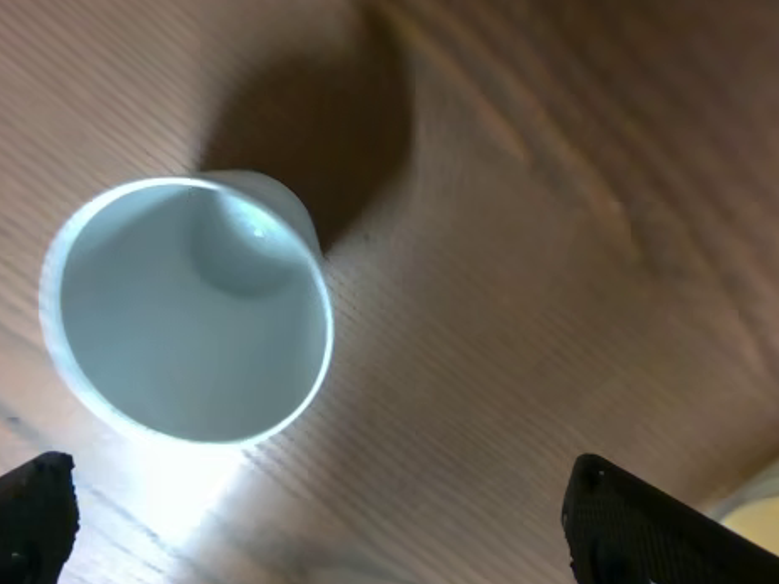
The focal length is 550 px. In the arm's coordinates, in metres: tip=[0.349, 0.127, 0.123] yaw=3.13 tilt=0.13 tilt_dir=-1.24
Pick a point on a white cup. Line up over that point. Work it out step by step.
White cup: pixel (185, 313)
Spot straight below the gripper: (317, 346)
Gap right in the image ≈ -0.051 m
Gap up in the image ≈ -0.012 m, ignoring height (the point only appears above the landing spot because of the viewpoint)
Image right, in the arm's axes = (cos(yaw), sin(yaw)) = (cos(3.13), sin(3.13)) = (-1.000, 0.012)
Image up, in the arm's axes = (-sin(yaw), cos(yaw)) = (-0.012, -1.000)
Move = gap right * image right + gap up * image up = -0.051 * (-1.000, 0.012) + (-0.012) * (-0.012, -1.000) = (0.051, 0.011) m
New position = tip + move = (0.349, 0.127) + (0.051, 0.011) = (0.400, 0.138) m
Length of the move = sqrt(0.051^2 + 0.011^2) = 0.052 m
Already lined up (within 0.02 m)? 0.052 >= 0.02, so no
